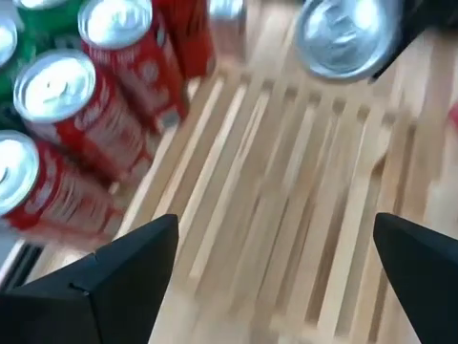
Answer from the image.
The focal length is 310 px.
1. Before grasping the red can near (127,44), what lateral and vertical alignment move is needed, in mm?
97 to the left, then 67 up
2. what correction lines the end effector up with the silver can near (347,32)? horizontal and vertical
(Unit: mm)
51 to the right, then 74 up
3. Still short of the red can near (127,44) after the jaws advance 73 millimetres straight ahead?
Yep.
4. Given the gripper's current pointing direction, how far ahead of the fingertips is the silver can near (347,32), in mm?
117
